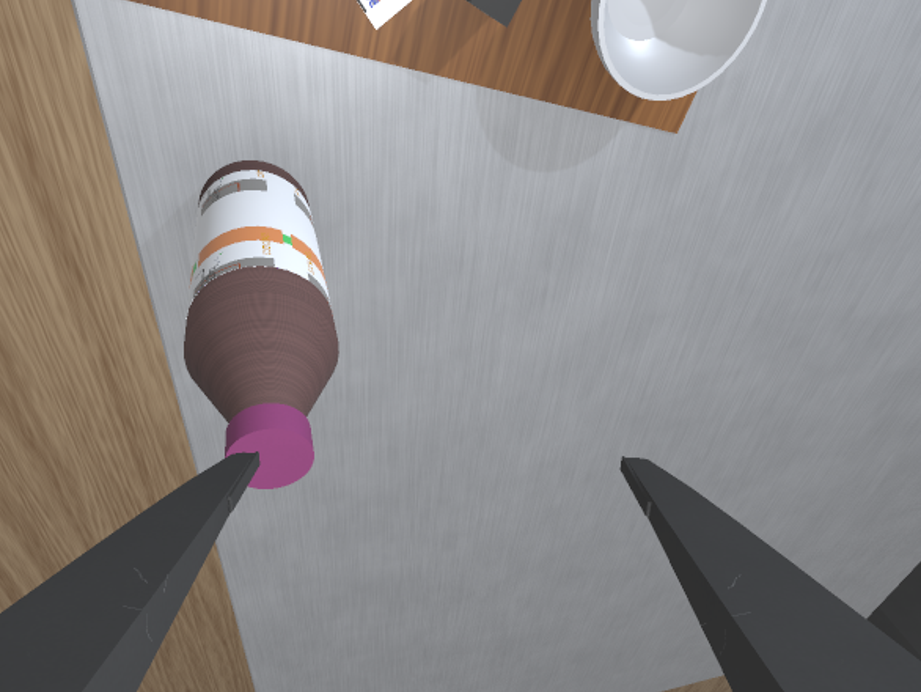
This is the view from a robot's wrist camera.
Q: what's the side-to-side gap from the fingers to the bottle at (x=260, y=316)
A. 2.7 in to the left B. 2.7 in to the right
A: A
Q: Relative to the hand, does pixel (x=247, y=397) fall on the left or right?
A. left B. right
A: A
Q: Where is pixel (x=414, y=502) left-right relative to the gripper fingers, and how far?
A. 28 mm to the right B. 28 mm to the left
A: B
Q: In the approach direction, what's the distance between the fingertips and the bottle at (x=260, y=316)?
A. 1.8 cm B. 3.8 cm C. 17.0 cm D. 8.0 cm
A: D
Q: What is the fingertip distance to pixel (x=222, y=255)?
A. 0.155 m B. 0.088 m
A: A
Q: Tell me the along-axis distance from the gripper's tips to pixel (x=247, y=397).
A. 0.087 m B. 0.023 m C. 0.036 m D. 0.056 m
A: D
